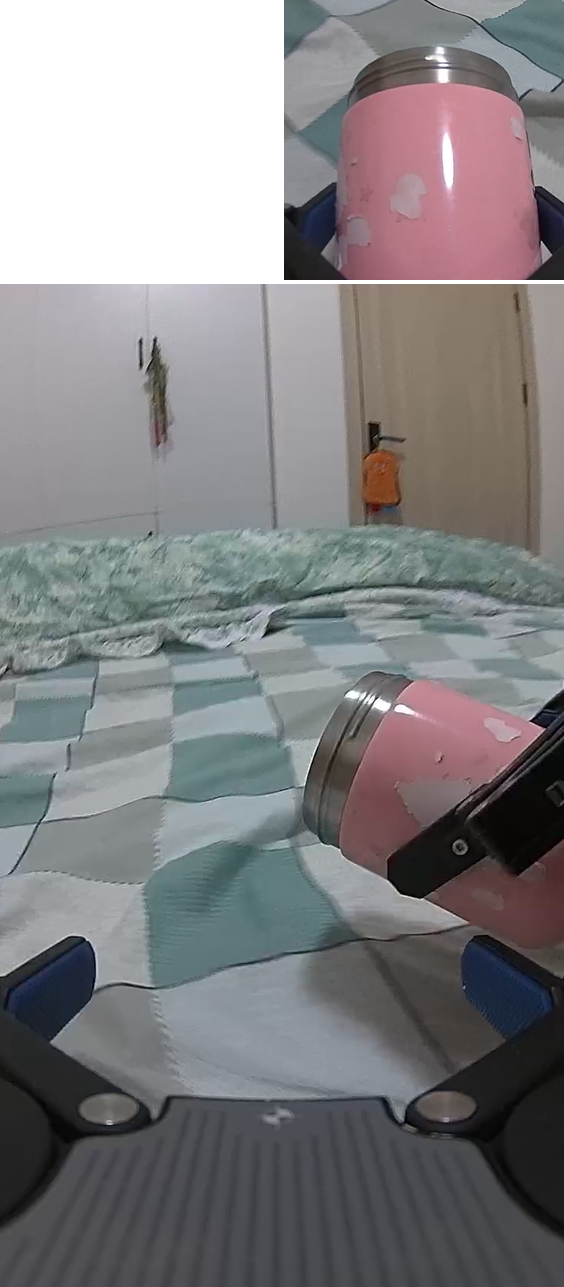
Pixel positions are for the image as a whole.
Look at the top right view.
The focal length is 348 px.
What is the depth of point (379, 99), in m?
0.11
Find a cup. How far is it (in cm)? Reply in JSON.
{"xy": [437, 181], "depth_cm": 9.5}
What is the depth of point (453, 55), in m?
0.12
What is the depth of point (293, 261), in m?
0.07
